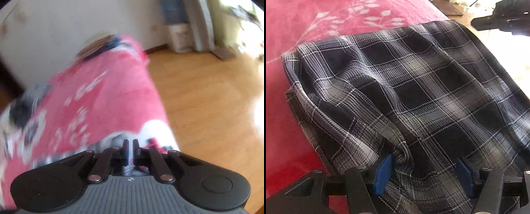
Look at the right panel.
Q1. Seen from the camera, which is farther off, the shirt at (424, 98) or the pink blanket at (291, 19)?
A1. the pink blanket

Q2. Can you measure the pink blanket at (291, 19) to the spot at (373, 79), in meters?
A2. 0.183 m

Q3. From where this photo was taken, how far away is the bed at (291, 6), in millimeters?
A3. 270 mm

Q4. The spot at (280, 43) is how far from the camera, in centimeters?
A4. 21.8 cm

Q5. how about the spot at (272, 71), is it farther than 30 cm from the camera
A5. no

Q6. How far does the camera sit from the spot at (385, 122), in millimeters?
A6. 169 mm

